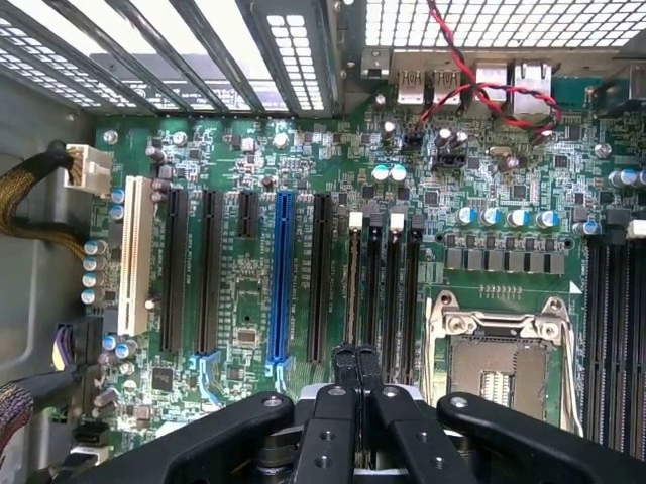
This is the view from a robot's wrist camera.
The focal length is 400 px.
**Can you tell how far the ram at (354, 278) is from the camera? (in centimetres) Number only.**
21.3

**depth from camera for the processor socket at (500, 363)
(in centimetres) Number only.**
20.6

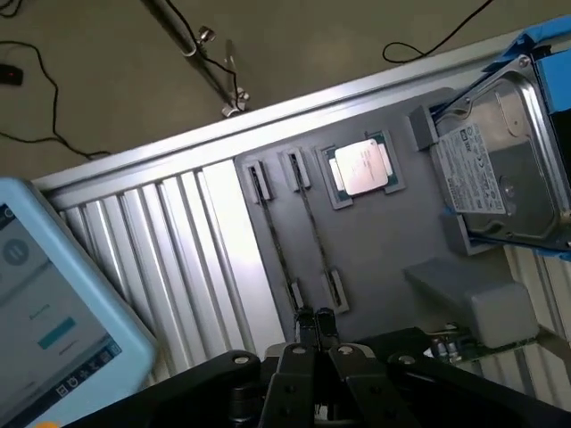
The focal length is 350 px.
**Can you tell how far the hard drive at (500, 169) is from the camera? (in centimetres) Number only.**
20.3

**depth from camera for the spot at pixel (250, 385)
(in centimetres) Number only.**
9.8

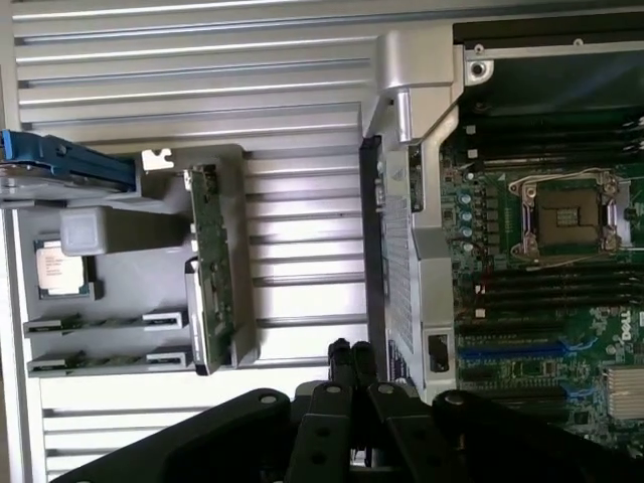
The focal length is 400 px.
**Can you tell how far the spot at pixel (464, 339) is from the camera? (in centimetres) Number only.**
35.4

**depth from camera for the ram at (100, 323)
(in centimetres) Number only.**
36.6

